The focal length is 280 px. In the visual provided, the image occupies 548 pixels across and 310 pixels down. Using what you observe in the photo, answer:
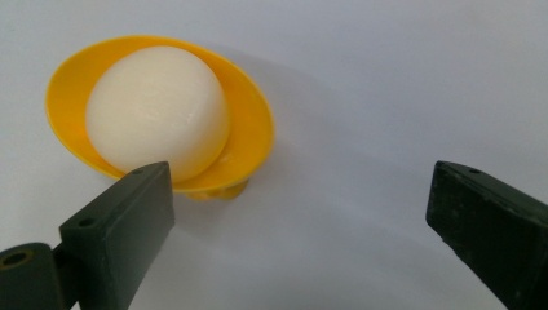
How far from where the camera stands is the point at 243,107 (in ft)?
0.482

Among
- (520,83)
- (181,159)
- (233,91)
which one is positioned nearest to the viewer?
(181,159)

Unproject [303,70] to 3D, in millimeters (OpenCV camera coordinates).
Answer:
(20, -58, 193)

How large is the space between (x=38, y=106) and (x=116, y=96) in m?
0.144

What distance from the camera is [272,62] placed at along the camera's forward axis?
199mm

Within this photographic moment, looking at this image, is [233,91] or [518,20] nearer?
[233,91]

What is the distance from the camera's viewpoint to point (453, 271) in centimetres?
14.4

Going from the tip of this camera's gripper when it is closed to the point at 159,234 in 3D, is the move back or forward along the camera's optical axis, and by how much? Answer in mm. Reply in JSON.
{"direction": "back", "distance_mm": 30}

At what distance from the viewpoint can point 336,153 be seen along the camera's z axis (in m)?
0.173

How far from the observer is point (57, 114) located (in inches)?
5.58

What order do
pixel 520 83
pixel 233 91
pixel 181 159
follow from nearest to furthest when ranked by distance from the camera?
1. pixel 181 159
2. pixel 233 91
3. pixel 520 83

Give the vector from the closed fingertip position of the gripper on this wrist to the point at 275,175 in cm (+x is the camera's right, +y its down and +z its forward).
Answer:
(-0.7, 0.6, 6.2)

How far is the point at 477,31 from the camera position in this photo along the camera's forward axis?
183 mm

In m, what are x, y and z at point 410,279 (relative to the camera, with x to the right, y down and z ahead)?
(0.072, 0.066, 0.146)

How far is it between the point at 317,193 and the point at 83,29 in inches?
9.32

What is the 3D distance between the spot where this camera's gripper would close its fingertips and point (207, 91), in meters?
0.056

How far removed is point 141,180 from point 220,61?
0.090 m

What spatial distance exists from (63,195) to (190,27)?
0.152m

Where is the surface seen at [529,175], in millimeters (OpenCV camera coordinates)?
(140, 11, 153)

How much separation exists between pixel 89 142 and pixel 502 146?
22.3 centimetres

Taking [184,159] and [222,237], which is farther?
[222,237]

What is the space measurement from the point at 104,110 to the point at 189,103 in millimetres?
39

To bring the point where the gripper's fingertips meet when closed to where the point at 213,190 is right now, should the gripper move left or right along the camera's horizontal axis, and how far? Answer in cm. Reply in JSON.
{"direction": "left", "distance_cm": 3.6}

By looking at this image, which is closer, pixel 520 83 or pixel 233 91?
pixel 233 91

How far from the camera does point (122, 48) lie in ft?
0.526

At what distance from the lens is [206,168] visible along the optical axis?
0.140 meters

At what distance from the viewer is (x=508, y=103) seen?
0.166m
